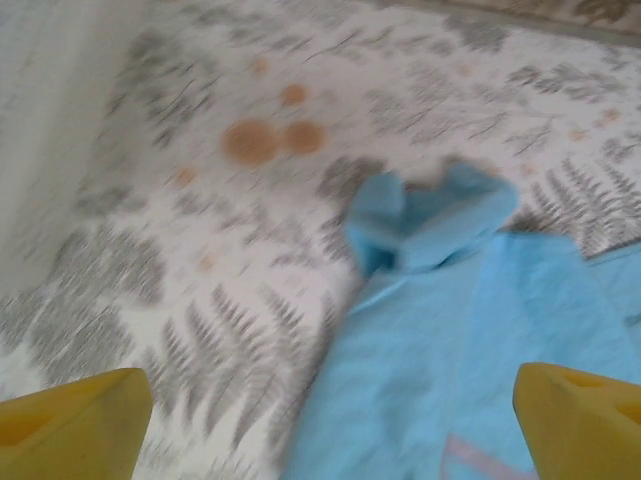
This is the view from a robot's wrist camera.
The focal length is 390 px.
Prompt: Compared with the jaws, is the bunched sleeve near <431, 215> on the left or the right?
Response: Right.

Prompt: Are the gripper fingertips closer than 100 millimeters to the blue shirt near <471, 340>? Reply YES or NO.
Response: NO.

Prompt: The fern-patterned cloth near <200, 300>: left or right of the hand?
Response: Left.

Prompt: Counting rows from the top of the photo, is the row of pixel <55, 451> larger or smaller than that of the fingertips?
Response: Larger.

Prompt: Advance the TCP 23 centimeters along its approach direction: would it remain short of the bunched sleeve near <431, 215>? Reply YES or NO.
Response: NO.

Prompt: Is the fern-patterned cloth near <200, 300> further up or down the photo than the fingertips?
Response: Up.

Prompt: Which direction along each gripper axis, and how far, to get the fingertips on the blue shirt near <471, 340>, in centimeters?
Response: 9.8 centimeters right, 10.5 centimeters down, 14.0 centimeters forward.

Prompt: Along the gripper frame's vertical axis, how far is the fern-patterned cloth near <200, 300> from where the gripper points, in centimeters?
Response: 7.6 centimeters down.

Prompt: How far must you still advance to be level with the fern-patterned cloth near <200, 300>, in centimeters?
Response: Approx. 14.4 centimeters.

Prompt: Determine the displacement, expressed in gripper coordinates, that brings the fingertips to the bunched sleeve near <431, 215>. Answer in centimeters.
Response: 7.1 centimeters right, 2.9 centimeters down, 17.7 centimeters forward.

